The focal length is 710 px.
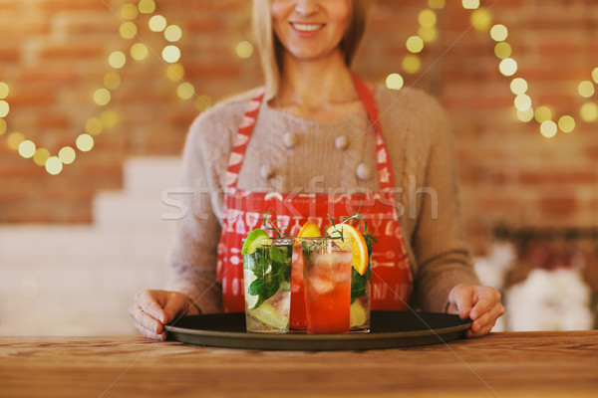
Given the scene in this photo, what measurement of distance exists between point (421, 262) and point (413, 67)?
1.64m

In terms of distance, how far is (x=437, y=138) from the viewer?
55.9 inches

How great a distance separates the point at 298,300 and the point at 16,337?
0.38m

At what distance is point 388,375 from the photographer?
69 cm

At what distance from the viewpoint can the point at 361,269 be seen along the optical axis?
917 mm

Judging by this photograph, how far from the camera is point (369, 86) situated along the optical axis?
1.52m

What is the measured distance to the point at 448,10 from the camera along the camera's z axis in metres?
2.83

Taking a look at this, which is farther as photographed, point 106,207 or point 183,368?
point 106,207

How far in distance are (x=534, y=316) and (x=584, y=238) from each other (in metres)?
0.45

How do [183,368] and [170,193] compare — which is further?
[170,193]

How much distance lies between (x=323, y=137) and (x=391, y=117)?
0.15m

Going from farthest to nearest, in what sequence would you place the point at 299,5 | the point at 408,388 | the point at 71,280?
the point at 71,280
the point at 299,5
the point at 408,388

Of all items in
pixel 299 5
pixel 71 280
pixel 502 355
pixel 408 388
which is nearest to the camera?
pixel 408 388

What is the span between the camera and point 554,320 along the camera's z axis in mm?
2414

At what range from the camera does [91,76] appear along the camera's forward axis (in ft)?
9.64

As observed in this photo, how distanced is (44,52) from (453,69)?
168cm

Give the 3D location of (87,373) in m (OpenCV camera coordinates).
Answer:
(-0.21, 0.18, 0.71)

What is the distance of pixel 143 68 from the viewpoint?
2938 mm

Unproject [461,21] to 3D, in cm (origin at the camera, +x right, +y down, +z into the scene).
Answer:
(65, -71, 283)

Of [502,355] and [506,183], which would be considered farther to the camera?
[506,183]

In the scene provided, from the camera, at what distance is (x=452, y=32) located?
283 centimetres

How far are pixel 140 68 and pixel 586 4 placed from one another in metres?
1.81

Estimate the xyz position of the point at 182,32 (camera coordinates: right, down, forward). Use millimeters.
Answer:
(-479, -688, 2918)
